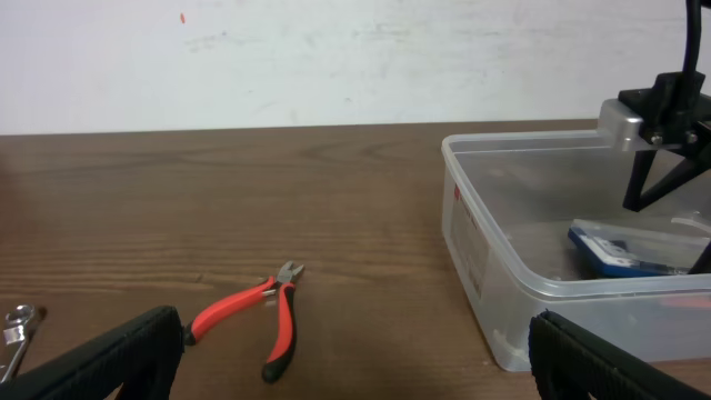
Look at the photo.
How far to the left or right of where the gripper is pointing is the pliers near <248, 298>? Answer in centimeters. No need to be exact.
Left by 9 cm.

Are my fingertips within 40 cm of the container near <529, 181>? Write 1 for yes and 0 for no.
1

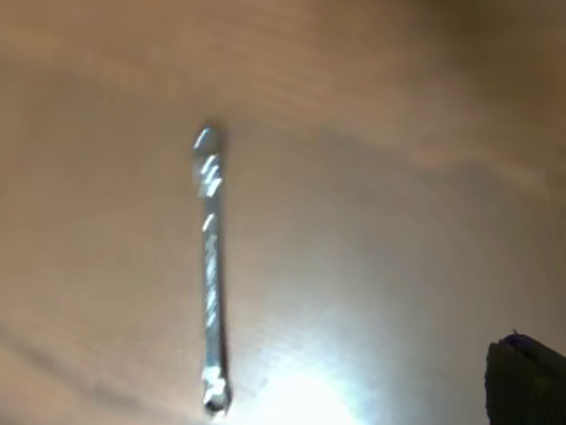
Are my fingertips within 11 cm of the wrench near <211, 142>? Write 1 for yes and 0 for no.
0

